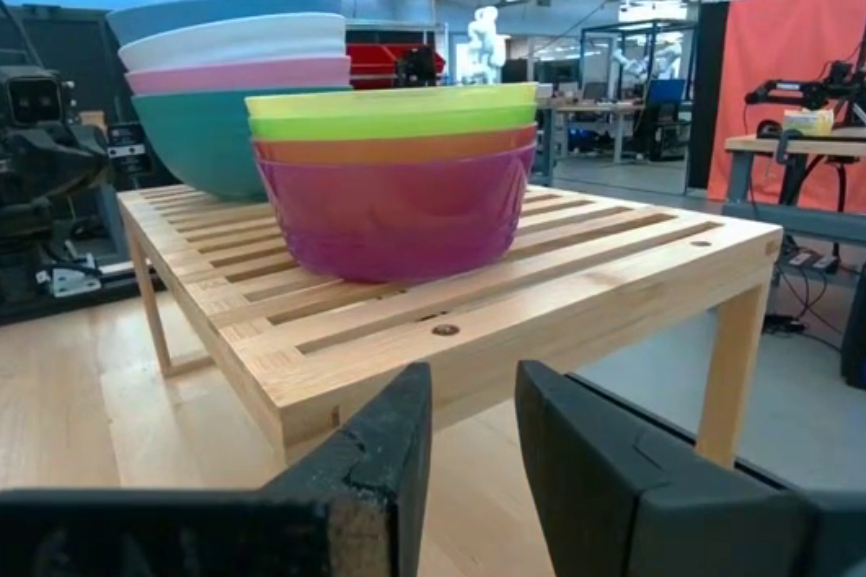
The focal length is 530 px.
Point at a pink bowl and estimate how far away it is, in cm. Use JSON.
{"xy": [382, 222], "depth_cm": 18.8}
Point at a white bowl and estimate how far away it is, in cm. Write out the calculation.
Position in the image: (281, 36)
Opposite edges: (119, 50), (343, 31)
Size in pixels = √((343 - 119)² + (50 - 31)²) = 225 px
True size ≈ 13.6 cm
Depth = focal length · true size / size in pixels = 530 · 13.6 / 225 = 32.0 cm
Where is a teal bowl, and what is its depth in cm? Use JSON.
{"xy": [194, 123], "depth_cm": 31.4}
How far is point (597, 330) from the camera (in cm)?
18.8
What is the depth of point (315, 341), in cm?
15.9
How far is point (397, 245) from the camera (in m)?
0.193
